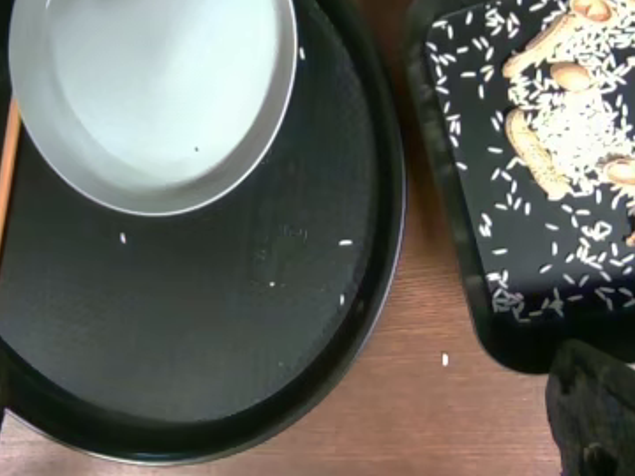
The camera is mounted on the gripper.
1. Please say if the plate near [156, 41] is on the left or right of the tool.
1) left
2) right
1)
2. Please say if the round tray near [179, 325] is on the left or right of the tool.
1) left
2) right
1)
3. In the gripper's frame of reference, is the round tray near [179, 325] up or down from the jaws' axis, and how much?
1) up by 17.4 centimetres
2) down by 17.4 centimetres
2)
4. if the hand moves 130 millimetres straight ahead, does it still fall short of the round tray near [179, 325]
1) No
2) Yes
2)
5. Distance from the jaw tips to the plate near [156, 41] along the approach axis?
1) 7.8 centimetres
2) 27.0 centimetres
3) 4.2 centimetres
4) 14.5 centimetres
2)
